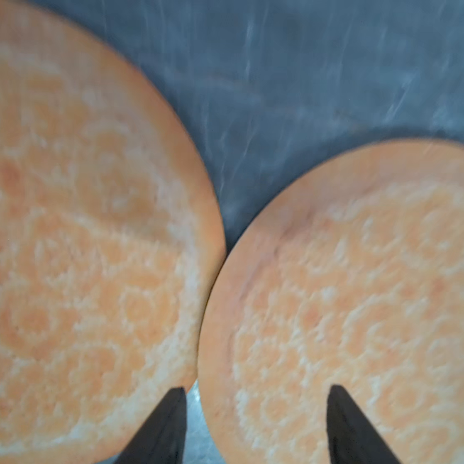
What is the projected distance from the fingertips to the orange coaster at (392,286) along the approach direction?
approx. 2.6 inches
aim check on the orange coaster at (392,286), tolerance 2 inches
no
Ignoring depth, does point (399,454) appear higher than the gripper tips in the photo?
no
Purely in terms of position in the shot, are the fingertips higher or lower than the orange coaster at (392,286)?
lower
